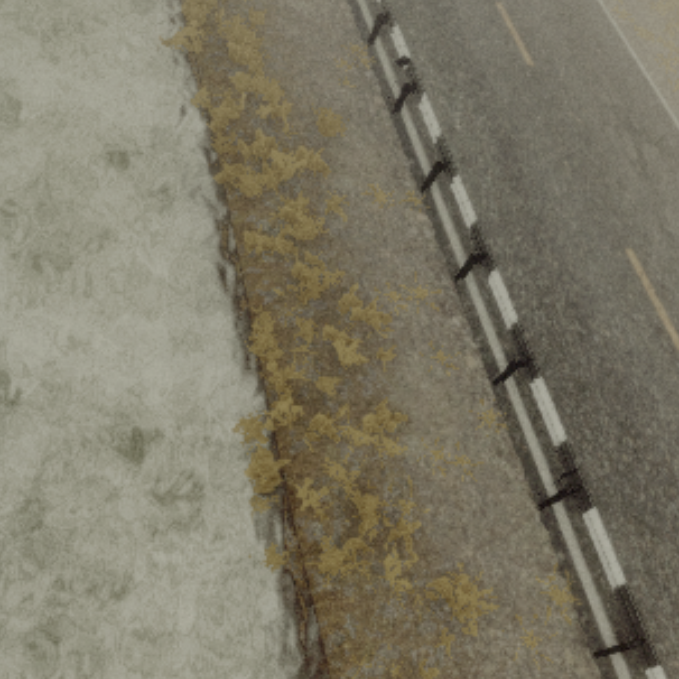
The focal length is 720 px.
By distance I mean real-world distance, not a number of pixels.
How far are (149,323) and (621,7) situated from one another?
1574 cm

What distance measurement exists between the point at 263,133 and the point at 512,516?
309 inches

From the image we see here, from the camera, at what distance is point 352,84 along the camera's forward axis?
1422cm

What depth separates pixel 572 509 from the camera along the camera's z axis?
10702 mm

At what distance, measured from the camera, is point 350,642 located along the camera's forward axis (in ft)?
31.1

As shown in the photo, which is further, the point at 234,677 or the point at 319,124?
the point at 319,124

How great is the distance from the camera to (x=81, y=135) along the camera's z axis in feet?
41.7

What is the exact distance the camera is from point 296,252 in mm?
11627

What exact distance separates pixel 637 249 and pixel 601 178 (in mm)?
1838

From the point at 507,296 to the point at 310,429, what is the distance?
373 centimetres

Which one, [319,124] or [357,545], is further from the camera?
[319,124]

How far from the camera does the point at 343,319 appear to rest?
1154cm

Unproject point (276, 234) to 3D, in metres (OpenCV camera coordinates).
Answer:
(-1.00, -1.82, 12.04)

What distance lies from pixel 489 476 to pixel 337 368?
9.16 ft

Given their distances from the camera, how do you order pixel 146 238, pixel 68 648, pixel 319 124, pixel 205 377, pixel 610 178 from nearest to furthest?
pixel 68 648 → pixel 205 377 → pixel 146 238 → pixel 319 124 → pixel 610 178

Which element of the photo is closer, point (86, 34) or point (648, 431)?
point (648, 431)

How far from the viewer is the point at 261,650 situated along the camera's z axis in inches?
379

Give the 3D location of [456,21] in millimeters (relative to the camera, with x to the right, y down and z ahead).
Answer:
(2721, -7430, 15694)

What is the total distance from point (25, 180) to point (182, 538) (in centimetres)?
634

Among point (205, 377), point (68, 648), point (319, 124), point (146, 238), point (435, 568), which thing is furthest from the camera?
point (319, 124)

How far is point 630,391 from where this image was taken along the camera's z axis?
11.9 meters

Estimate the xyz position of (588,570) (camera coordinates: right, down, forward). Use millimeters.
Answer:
(3581, 3221, 10328)

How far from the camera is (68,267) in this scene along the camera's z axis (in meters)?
11.5
